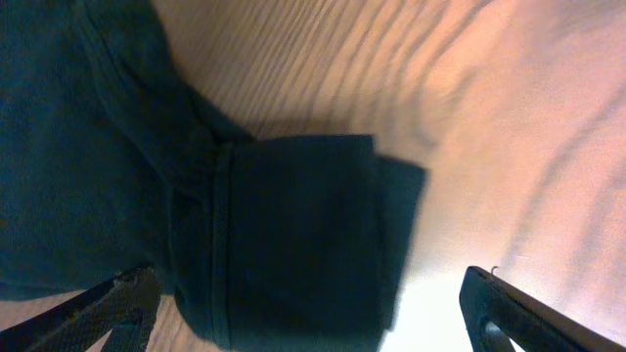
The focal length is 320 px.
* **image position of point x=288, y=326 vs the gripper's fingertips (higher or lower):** Lower
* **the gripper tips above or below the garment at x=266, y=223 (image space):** Below
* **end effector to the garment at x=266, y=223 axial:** 4.7 centimetres
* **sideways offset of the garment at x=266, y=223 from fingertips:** Left: 1.9 centimetres
